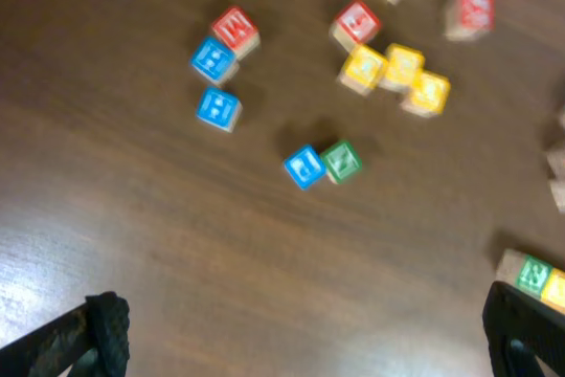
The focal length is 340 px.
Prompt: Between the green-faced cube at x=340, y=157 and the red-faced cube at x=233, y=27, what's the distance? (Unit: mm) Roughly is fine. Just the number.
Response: 154

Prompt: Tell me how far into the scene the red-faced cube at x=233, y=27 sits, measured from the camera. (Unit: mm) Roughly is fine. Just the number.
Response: 309

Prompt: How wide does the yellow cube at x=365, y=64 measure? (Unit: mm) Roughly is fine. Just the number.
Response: 34

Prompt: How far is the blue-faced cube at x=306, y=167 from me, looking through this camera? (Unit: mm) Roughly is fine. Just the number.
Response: 318

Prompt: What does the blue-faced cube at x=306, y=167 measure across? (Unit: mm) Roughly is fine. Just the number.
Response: 31

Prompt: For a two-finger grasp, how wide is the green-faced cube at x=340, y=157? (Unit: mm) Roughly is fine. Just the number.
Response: 30

